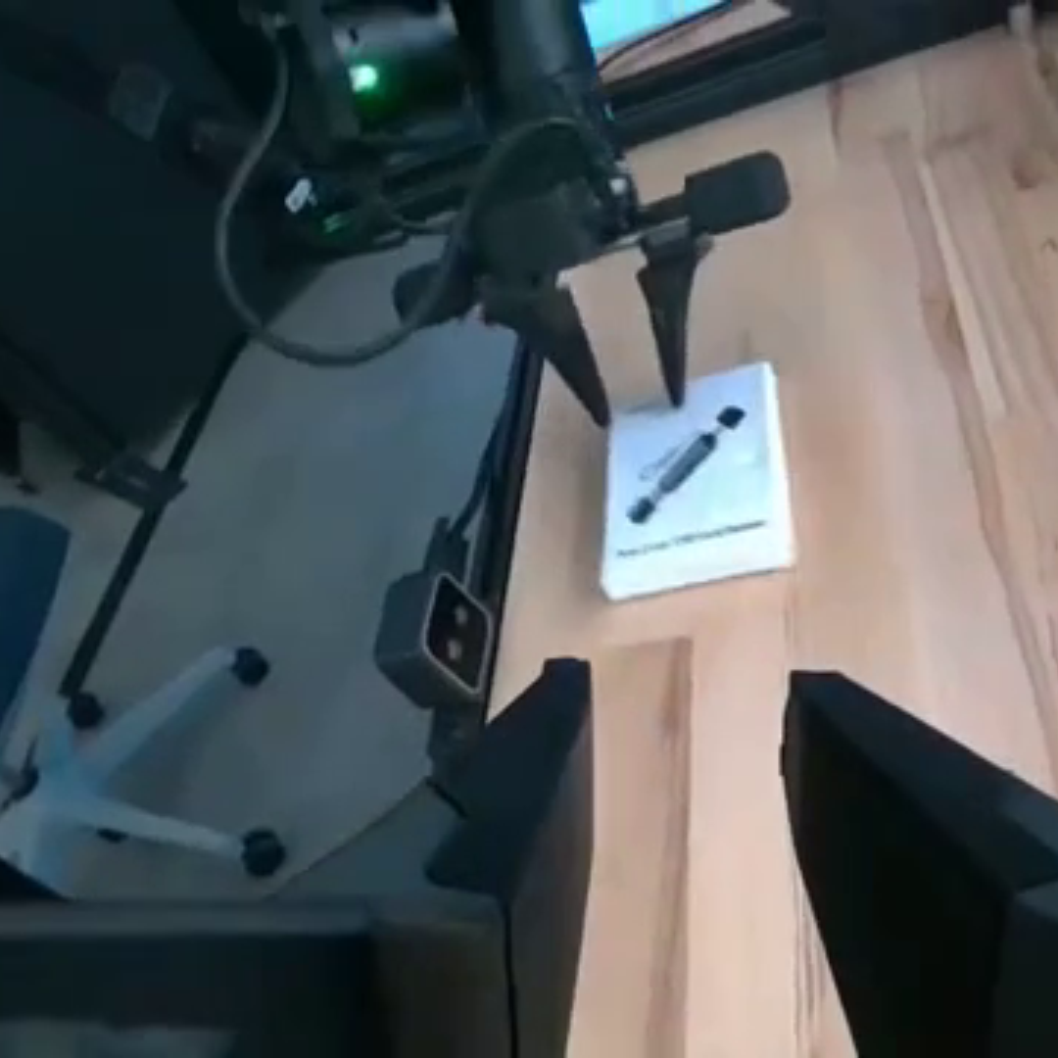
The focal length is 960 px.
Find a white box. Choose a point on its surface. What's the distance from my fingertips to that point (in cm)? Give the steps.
Where the fingertips would meet: at (703, 696), depth ≈ 10.9 cm
White box: at (697, 498), depth ≈ 43.0 cm
Ahead = object depth − fingertip depth = 43.0 − 10.9 = 32.1 cm
Right of the fingertips ≈ 2.9 cm
Down from the fingertips ≈ -3.4 cm
Straight-line distance = √(ahead² + right² + down²) = √(32.1² + 2.9² + (-3.4)²) = 32.4 cm
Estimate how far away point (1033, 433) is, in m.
0.400
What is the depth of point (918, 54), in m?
0.621
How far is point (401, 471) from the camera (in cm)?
197.1
